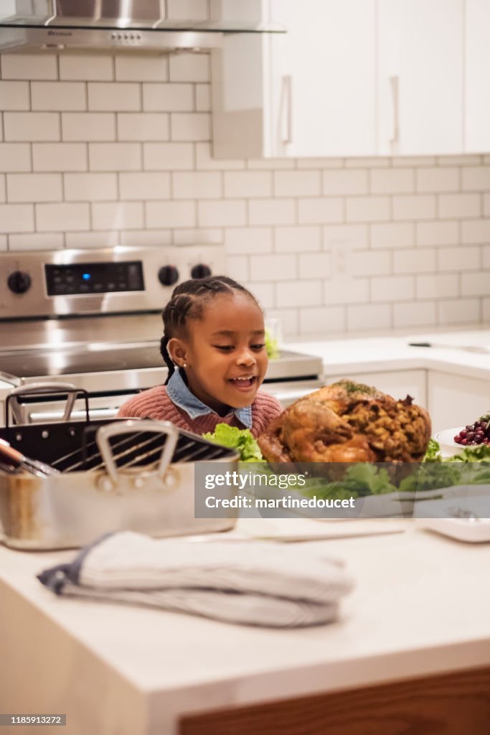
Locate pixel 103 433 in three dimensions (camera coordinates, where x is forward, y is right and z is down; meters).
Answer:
(1.42, -0.18, 0.08)

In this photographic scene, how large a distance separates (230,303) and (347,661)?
4.05 ft

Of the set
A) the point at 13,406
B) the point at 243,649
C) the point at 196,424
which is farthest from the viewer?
the point at 196,424

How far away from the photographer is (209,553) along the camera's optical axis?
1288mm

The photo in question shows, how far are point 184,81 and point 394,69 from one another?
2.42 ft

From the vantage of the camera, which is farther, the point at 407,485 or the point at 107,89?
the point at 107,89

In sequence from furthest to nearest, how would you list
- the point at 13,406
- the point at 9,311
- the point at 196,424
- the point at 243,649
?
the point at 9,311, the point at 196,424, the point at 13,406, the point at 243,649

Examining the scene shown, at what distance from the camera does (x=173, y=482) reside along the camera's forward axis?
1.51 meters

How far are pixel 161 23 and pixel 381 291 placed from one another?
4.66 ft

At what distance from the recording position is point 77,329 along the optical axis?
12.3 feet

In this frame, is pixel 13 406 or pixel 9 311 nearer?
pixel 13 406

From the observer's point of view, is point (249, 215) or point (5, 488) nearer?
point (5, 488)

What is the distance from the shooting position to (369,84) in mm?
3688

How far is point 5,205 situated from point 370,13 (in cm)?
137

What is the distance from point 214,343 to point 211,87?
191cm

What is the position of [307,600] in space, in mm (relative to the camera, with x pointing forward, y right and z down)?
(1229, 69, 258)

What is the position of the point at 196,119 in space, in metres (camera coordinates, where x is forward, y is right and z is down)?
(3.93, -0.17, -0.88)

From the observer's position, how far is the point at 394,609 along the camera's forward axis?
1274mm

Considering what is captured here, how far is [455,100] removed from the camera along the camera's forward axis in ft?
12.5

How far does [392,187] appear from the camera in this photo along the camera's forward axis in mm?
4250

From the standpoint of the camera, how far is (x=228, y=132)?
12.5 ft

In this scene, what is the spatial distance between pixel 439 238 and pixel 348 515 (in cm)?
287

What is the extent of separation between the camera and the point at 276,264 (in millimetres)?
4082
